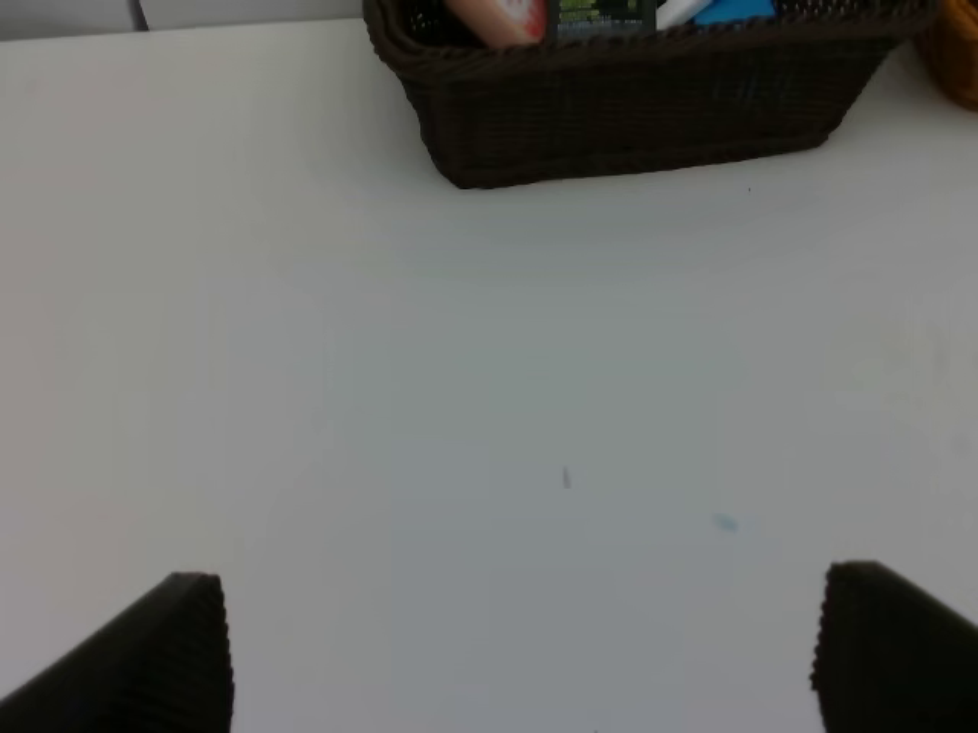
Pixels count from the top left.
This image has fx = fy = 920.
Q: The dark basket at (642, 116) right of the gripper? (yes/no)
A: Yes
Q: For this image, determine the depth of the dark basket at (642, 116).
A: 43.2 cm
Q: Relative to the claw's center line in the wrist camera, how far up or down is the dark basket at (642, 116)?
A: 1.5 cm up
